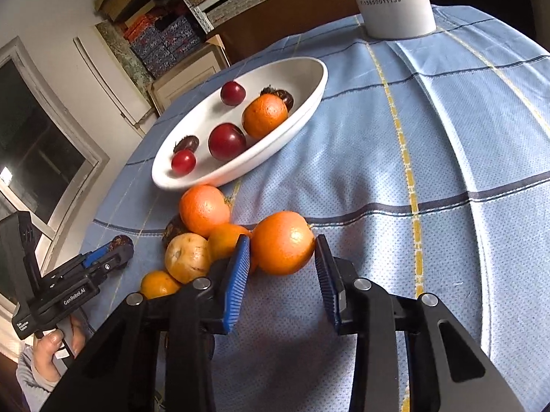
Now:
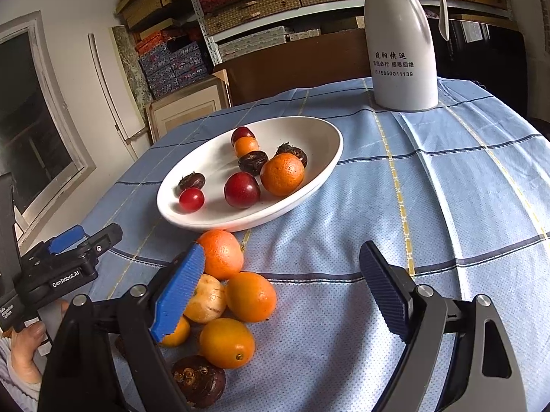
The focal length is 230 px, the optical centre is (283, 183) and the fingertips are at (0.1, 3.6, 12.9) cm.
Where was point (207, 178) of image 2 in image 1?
[200, 139]
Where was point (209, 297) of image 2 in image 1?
[191, 256]
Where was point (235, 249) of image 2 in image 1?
[217, 202]
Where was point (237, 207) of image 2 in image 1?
[223, 160]
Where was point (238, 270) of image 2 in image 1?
[221, 223]
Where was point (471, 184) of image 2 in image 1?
[481, 105]
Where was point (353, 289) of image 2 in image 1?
[345, 233]
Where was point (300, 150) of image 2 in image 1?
[284, 91]
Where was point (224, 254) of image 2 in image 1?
[204, 208]
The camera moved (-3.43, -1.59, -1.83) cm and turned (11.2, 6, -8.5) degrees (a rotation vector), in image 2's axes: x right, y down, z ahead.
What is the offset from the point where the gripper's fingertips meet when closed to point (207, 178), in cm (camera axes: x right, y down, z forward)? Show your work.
In image 1: (200, 139)
Lens distortion: small
Without the rotation = (200, 139) rotated by (-11.2, -6, 8.5) degrees = (178, 170)
Disparity in x = 178 - 207 = -29 px
Pixels from centre = 178 - 283 = -105 px
Depth = (focal length * move right - pixels from centre * move ahead) / disparity = (230 * (-3.43) - (-105) * (-1.83)) / (-29) = (-788.9 - 192.15) / (-29) = -981.05 / (-29) = 33.8 cm
Right of the camera: about -11.7 cm
Down from the camera: about -0.7 cm
Offset = (right, down, depth) - fingertips = (-11.7, -0.7, 33.8) - (0.1, 3.6, 12.9) = (-11.8, -4.3, 20.9) cm
Between the fingers? no
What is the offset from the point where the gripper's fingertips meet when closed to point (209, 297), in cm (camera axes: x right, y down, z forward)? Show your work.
In image 1: (191, 256)
Lens distortion: large, but it has little effect on this depth
Without the rotation = (191, 256) rotated by (-11.2, -6, 8.5) degrees = (137, 296)
Disparity in x = 137 - 209 = -72 px
Pixels from centre = 137 - 283 = -146 px
Depth = (focal length * move right - pixels from centre * move ahead) / disparity = (230 * (-3.43) - (-146) * (-1.83)) / (-72) = (-788.9 - 267.18) / (-72) = -1056.08 / (-72) = 14.7 cm
Right of the camera: about -5.5 cm
Down from the camera: about 8.4 cm
Offset = (right, down, depth) - fingertips = (-5.5, 8.4, 14.7) - (0.1, 3.6, 12.9) = (-5.6, 4.8, 1.8) cm
Between the fingers? no
